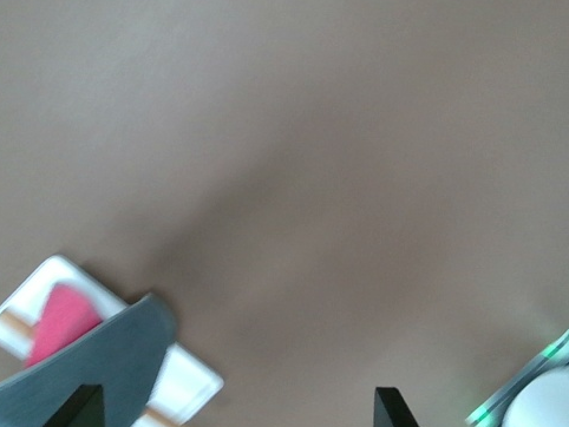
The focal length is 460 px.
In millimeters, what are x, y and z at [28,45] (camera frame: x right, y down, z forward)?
(-209, -138, 368)

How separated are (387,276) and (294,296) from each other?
10.8cm

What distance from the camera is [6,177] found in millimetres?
390

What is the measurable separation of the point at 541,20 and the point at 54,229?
51.8 centimetres

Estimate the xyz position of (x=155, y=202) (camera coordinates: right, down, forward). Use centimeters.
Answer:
(-12.2, -1.0, 42.7)

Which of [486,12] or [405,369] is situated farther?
[405,369]

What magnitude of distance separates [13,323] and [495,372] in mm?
564

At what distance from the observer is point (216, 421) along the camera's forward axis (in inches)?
20.11

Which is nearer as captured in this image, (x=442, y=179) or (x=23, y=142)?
(x=23, y=142)

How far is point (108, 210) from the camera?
1.372 feet

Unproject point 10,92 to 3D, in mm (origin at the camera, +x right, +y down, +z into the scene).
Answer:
(-229, -101, 374)

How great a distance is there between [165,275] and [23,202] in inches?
5.70

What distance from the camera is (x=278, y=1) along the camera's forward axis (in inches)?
15.91

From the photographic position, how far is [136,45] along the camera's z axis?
0.39 m

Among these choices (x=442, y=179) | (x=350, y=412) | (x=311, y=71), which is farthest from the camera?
(x=350, y=412)

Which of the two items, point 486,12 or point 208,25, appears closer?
point 208,25

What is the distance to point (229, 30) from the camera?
0.40 metres

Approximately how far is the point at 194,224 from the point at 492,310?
0.38 m

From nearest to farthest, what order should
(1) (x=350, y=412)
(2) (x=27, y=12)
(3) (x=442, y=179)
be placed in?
(2) (x=27, y=12) < (3) (x=442, y=179) < (1) (x=350, y=412)

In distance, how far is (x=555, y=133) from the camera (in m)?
0.51

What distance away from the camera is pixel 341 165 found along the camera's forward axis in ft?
1.51

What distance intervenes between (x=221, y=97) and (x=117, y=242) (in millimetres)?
167

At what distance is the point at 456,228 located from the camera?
0.52 m
